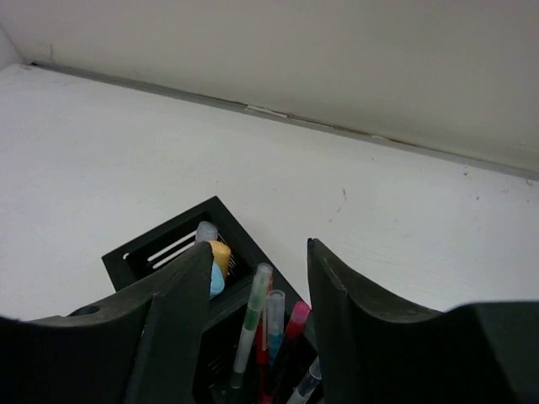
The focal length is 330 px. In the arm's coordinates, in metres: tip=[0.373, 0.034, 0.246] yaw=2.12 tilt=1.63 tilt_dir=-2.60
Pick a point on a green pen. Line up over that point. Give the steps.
Green pen: at (261, 281)
Going straight down, the gripper lands at: (271, 337)
Offset right in the image ≈ -0.005 m
Offset up in the image ≈ 0.023 m
Image right, in the arm's axes = (cos(yaw), sin(yaw)) = (cos(2.12), sin(2.12)) = (-0.522, 0.853)
Image up, in the arm's axes = (-sin(yaw), cos(yaw)) = (-0.853, -0.522)
Move = offset right * image right + offset up * image up = -0.005 * (-0.522, 0.853) + 0.023 * (-0.853, -0.522) = (-0.017, -0.016) m
Goal = tip + move = (0.373, 0.034) + (-0.017, -0.016) = (0.356, 0.018) m
Length of the move = sqrt((-0.017)^2 + (-0.016)^2) = 0.023 m
Lined up before the move (within 0.02 m)? 0.023 >= 0.02, so no
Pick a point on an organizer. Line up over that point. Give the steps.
Organizer: at (146, 252)
Going straight down, the gripper lands at: (271, 337)
Offset right in the image ≈ -0.102 m
Offset up in the image ≈ 0.072 m
Image right, in the arm's axes = (cos(yaw), sin(yaw)) = (cos(2.12), sin(2.12)) = (-0.522, 0.853)
Image up, in the arm's axes = (-sin(yaw), cos(yaw)) = (-0.853, -0.522)
Move = offset right * image right + offset up * image up = -0.102 * (-0.522, 0.853) + 0.072 * (-0.853, -0.522) = (-0.008, -0.125) m
Goal = tip + move = (0.373, 0.034) + (-0.008, -0.125) = (0.365, -0.091) m
Length of the move = sqrt((-0.008)^2 + (-0.125)^2) = 0.125 m
Lined up before the move (within 0.02 m)? 0.125 >= 0.02, so no
